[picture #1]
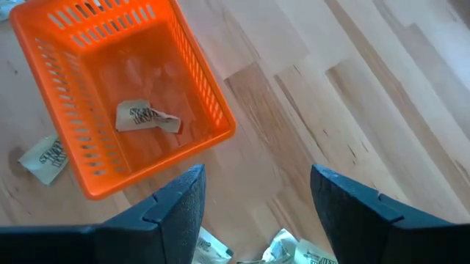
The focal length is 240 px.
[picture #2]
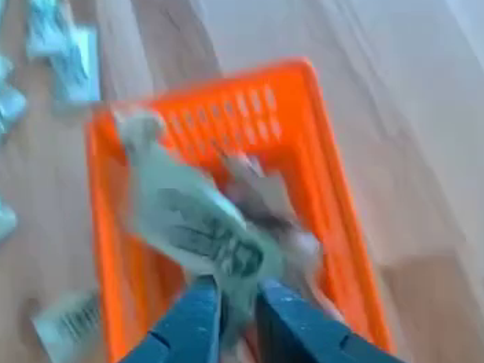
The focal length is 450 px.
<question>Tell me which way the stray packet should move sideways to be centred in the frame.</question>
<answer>right</answer>
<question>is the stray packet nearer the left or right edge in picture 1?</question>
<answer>left</answer>
